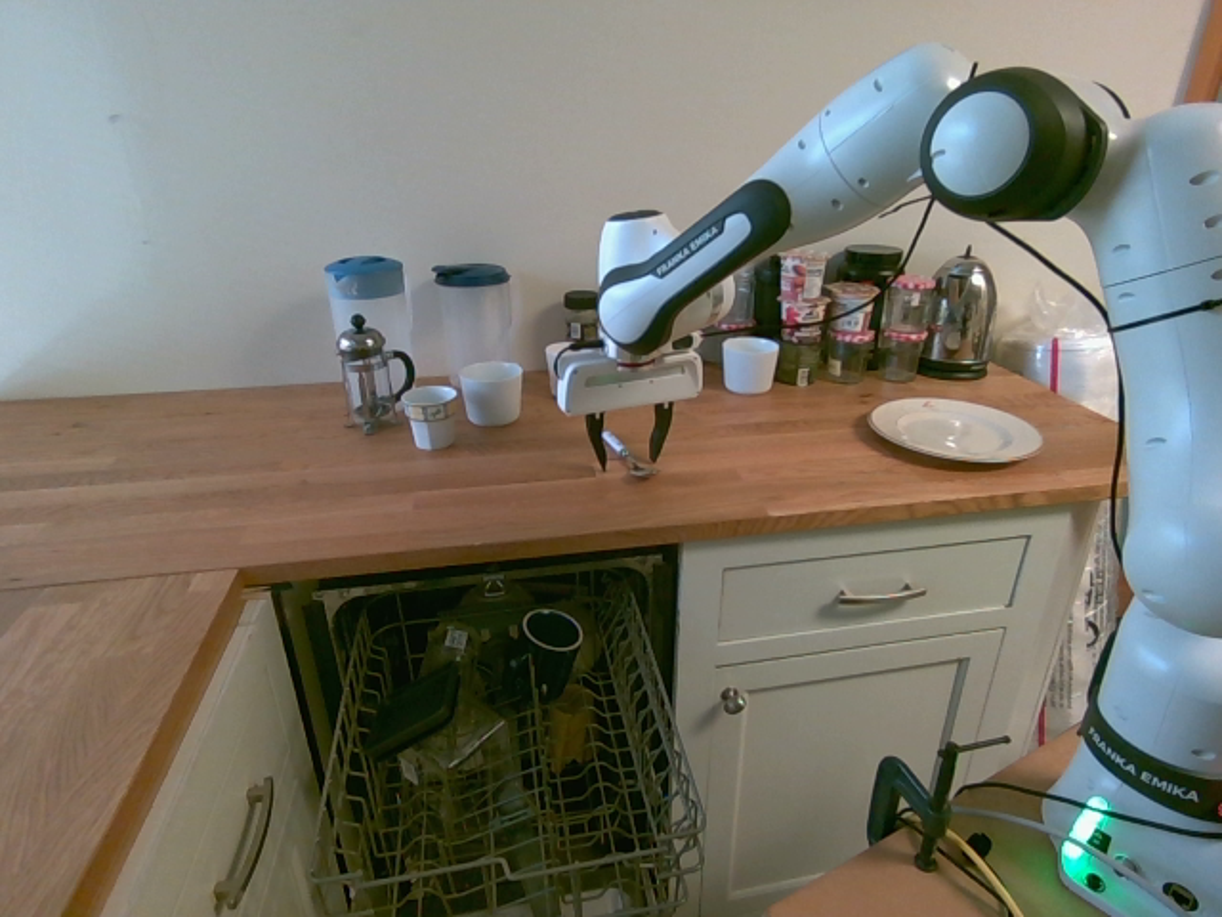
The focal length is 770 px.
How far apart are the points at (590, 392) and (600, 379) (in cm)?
2.1
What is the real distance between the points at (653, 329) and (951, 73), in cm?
34.8
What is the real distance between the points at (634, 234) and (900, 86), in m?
0.345
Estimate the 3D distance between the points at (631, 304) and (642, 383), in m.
0.220
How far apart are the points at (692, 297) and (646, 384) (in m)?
0.259
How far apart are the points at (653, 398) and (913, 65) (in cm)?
51.5
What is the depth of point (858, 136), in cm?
65.3
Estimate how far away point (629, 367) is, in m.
0.990
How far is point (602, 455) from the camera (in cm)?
106.4
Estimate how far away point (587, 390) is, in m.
0.999
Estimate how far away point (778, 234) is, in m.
0.711
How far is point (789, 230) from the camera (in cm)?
71.2
